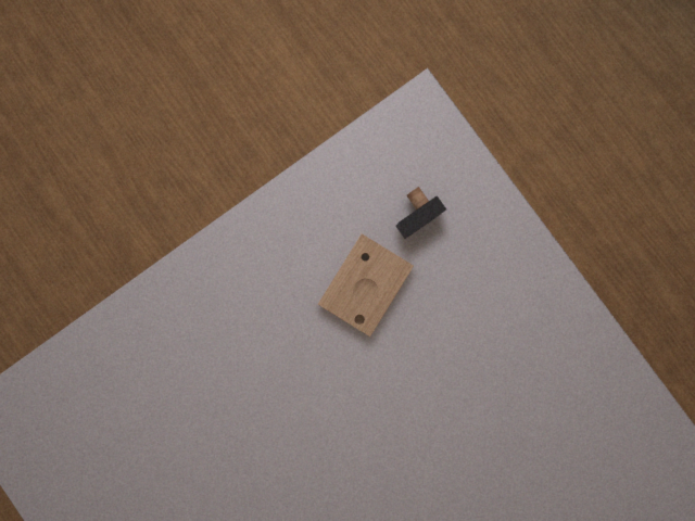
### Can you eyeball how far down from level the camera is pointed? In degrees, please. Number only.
87

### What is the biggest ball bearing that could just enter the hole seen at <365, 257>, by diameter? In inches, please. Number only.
0.4

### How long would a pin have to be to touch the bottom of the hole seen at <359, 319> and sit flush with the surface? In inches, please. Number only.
0.5

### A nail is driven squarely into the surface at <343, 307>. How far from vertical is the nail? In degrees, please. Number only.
0

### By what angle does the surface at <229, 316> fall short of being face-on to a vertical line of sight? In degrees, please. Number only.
0

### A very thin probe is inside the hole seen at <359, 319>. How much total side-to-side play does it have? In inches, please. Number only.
0.5

